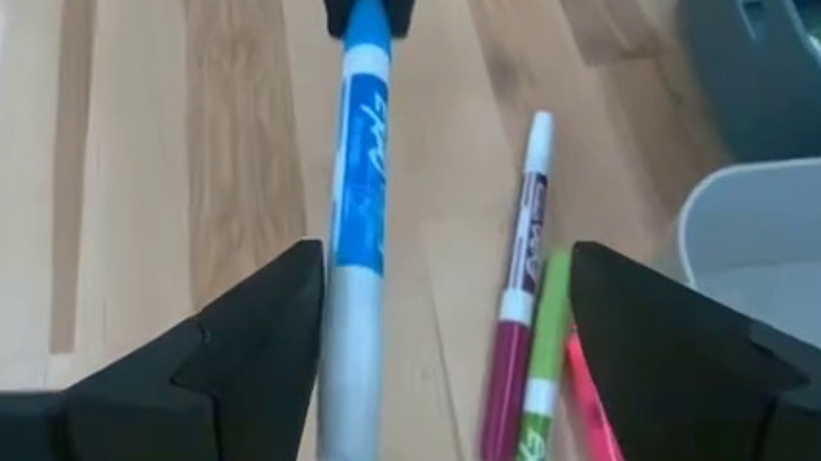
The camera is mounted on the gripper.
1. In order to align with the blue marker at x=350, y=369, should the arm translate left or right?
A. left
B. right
A. left
